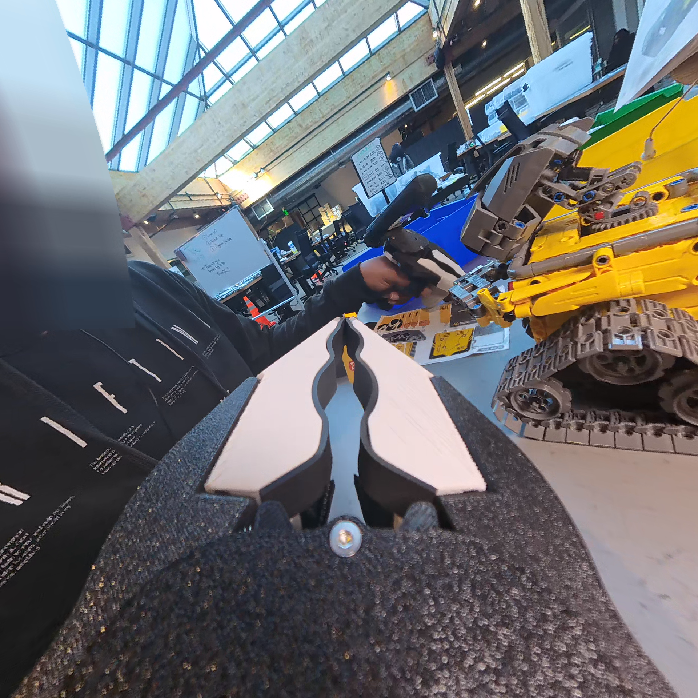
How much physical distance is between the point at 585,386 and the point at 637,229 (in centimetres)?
10.1

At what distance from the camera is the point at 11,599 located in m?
0.172

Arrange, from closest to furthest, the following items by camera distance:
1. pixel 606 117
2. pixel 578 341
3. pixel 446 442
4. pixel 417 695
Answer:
pixel 417 695 → pixel 446 442 → pixel 578 341 → pixel 606 117

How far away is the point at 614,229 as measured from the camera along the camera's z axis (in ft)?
0.513

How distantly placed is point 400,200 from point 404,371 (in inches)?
13.76

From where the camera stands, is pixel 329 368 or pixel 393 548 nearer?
pixel 393 548

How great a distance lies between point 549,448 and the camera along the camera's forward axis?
0.197m

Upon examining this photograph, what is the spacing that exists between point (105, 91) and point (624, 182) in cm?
689.8

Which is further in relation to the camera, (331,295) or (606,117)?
(606,117)

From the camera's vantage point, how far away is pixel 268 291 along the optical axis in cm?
386.9

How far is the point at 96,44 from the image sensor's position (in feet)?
13.196

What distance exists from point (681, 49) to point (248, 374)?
0.476m

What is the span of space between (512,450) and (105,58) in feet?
22.447

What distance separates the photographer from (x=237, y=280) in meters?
3.142

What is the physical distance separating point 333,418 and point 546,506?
0.316m

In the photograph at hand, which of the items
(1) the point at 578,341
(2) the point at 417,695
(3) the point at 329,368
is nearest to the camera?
(2) the point at 417,695

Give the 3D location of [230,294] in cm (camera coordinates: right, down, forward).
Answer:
(-135.0, -62.0, 334.1)

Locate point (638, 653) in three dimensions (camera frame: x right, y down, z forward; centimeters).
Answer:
(4.2, 4.4, 4.3)

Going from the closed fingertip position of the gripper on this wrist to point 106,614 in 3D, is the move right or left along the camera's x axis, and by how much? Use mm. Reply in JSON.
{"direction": "left", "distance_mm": 38}

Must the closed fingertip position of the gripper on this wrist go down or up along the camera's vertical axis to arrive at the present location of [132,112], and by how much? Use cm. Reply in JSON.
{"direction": "up", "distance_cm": 389.1}

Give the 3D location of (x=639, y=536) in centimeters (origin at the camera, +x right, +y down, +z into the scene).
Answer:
(14.0, 9.0, 14.1)

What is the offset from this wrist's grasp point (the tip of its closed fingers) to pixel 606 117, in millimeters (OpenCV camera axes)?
(555, -484, 477)

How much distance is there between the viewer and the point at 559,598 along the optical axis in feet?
0.147

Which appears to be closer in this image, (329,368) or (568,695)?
(568,695)

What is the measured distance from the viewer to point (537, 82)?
10.179ft

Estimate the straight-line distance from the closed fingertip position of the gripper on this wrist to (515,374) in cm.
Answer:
12.8

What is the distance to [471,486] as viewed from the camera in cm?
6.4
